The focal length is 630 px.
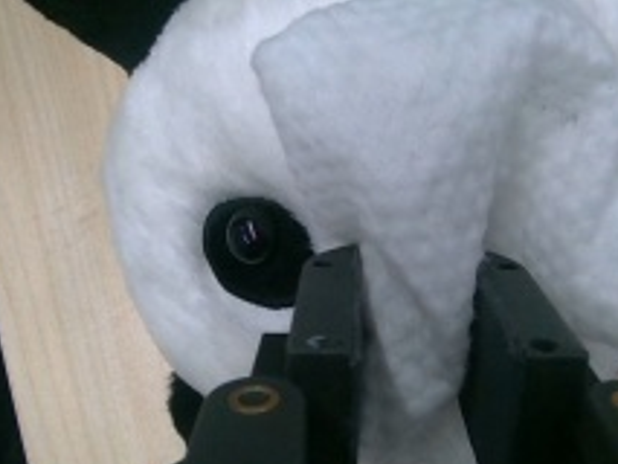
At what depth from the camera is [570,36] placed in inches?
3.28

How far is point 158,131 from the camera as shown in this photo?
0.371ft

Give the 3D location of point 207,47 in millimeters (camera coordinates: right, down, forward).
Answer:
(-16, -29, 103)

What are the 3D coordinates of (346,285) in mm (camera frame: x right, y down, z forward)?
(5, 7, 86)

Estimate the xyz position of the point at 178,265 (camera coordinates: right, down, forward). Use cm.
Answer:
(-2.4, 0.6, 11.8)

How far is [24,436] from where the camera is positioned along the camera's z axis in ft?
0.613

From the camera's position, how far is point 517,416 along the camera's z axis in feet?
0.228

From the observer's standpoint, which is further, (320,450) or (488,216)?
(488,216)

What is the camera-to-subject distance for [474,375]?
0.087 meters

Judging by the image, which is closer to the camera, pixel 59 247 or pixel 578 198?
pixel 578 198

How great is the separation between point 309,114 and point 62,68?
6.76 inches

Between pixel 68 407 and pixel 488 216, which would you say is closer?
pixel 488 216

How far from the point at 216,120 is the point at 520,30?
0.048 m

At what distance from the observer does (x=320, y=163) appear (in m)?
0.090

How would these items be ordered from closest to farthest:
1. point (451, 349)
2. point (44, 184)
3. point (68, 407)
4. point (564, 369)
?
1. point (564, 369)
2. point (451, 349)
3. point (68, 407)
4. point (44, 184)

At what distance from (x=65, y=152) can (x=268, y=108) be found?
14.5 cm

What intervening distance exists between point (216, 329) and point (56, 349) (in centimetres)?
9.9

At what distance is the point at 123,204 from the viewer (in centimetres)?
12.5

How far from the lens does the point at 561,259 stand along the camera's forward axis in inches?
3.76

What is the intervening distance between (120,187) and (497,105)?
0.074 metres

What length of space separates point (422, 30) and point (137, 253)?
0.069 meters

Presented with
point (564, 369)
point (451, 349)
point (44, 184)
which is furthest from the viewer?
point (44, 184)

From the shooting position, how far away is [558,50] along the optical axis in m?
0.083
